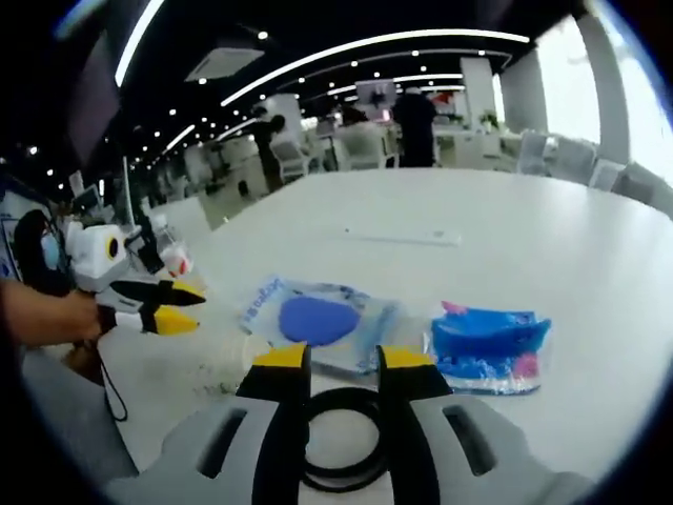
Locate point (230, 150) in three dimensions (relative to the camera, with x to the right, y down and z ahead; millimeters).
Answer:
(-2445, -2151, 4171)

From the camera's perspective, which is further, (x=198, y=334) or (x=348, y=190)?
(x=348, y=190)

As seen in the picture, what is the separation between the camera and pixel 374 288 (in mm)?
311

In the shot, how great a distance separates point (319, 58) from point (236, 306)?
4999 millimetres

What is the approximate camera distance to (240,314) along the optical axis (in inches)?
12.27

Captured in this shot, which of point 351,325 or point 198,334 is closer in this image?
point 351,325

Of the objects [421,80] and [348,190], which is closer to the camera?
[348,190]

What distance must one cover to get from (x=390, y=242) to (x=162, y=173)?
16.384ft

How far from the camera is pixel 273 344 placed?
23.9 centimetres

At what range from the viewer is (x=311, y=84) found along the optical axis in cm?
429.1

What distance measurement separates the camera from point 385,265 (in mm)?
352

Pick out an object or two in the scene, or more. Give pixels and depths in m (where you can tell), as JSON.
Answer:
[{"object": "packet", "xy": [315, 320], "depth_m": 0.265}, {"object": "black cable", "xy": [341, 437]}]

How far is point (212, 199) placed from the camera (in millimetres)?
4343

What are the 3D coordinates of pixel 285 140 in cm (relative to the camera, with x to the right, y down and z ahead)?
(-71.0, -136.9, 254.3)

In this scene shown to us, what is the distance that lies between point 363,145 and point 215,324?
96.36 inches

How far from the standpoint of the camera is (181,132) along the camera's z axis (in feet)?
11.313

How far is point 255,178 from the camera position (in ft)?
14.099

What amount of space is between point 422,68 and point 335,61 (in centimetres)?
210.5
